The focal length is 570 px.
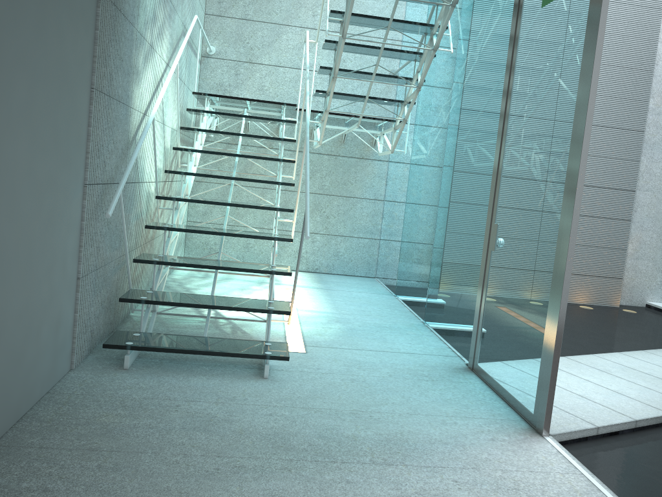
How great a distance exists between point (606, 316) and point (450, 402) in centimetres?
359

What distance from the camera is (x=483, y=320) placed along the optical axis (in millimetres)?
3025

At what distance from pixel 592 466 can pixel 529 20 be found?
203cm

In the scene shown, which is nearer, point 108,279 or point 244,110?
point 108,279

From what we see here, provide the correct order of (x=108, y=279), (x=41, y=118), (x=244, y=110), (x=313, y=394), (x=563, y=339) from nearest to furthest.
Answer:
(x=41, y=118) < (x=313, y=394) < (x=108, y=279) < (x=563, y=339) < (x=244, y=110)

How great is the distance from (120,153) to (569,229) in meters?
2.16

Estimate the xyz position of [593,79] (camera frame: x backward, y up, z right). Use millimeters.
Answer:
(-2200, 573, 1006)

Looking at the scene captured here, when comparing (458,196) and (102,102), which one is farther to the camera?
(458,196)

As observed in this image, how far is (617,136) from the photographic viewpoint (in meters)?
5.93

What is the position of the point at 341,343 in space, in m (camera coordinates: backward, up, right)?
(-3.35, -0.67, 0.06)

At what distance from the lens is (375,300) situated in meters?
4.77

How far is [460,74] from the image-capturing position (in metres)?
3.82

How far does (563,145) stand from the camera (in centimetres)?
238

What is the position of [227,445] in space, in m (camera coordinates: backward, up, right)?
(-1.95, -0.74, -0.35)

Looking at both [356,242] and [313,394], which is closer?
[313,394]

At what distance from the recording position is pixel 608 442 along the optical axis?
2.47 m

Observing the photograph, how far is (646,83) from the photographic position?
5916 millimetres

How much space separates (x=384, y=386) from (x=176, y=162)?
283 centimetres

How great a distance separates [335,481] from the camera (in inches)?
70.4

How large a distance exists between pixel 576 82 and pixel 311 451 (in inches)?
69.2

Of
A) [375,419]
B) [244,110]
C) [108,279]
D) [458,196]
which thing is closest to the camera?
[375,419]

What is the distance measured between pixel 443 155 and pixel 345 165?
192 cm

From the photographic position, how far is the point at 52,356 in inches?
88.5
